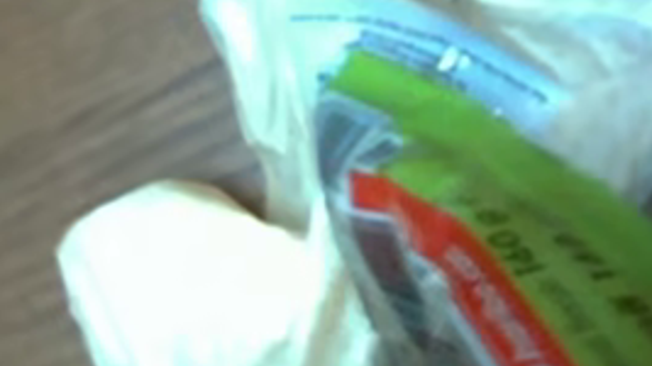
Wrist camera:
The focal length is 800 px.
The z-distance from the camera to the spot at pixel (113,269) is 24.6 centimetres.
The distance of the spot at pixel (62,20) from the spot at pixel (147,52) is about 3.8 centimetres.
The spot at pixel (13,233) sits 28.8 centimetres from the camera.
